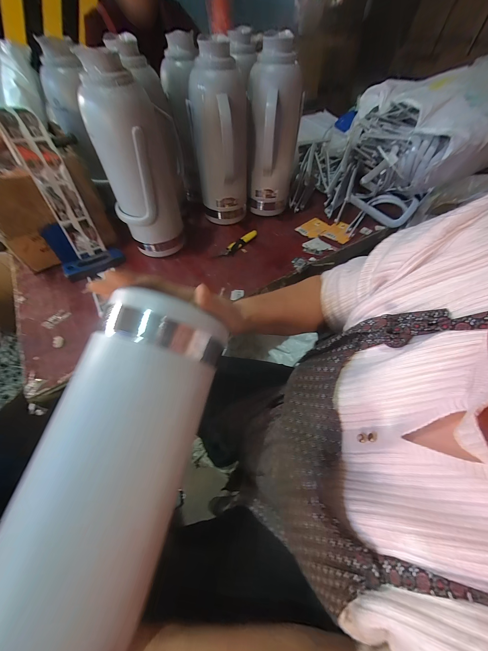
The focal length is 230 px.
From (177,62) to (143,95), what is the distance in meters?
0.29

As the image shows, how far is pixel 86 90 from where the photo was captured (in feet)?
1.27

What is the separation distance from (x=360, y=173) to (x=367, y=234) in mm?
285

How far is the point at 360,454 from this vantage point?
0.21m

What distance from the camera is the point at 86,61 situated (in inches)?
14.46

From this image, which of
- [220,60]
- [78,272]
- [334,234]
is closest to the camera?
[220,60]

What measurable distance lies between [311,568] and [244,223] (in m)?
0.73

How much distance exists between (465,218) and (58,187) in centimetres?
69.0

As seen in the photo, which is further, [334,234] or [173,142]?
[334,234]

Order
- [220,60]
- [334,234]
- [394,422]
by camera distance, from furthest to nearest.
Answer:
[334,234], [220,60], [394,422]

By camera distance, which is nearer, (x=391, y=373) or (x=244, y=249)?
(x=391, y=373)

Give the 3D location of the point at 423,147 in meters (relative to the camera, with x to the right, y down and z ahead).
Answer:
(0.521, -0.514, 0.665)

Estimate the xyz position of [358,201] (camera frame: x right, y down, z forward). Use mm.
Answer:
(357, -387, 718)

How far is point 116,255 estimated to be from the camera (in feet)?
1.94

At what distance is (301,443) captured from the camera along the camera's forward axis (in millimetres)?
253

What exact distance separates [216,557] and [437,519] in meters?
0.37

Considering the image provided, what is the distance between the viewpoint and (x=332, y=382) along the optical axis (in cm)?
25.0

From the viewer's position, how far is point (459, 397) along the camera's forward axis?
155 mm

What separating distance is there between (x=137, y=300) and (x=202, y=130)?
1.921 feet

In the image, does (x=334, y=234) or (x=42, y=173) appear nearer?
(x=42, y=173)

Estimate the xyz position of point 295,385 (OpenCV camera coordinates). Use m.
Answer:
(0.069, 0.082, 0.311)

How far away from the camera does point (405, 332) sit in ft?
0.64

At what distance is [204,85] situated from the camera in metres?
0.49
